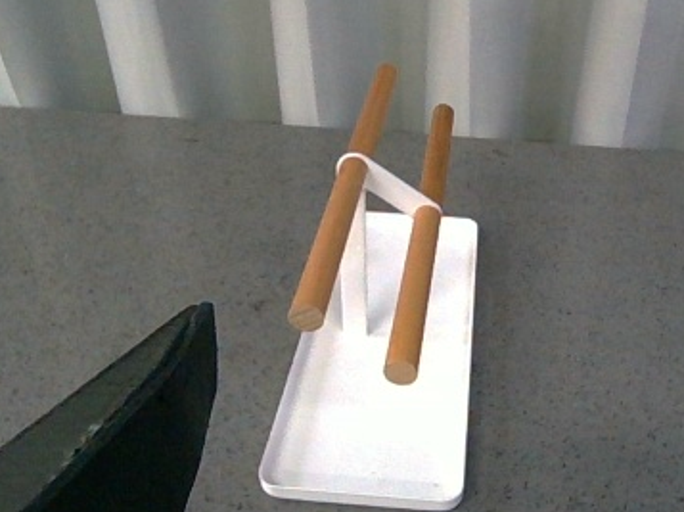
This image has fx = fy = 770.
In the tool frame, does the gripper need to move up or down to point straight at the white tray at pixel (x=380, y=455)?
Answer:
down
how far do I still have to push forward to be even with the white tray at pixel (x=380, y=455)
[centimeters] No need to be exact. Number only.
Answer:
20
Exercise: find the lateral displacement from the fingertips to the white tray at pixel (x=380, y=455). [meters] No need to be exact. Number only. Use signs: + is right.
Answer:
-0.05
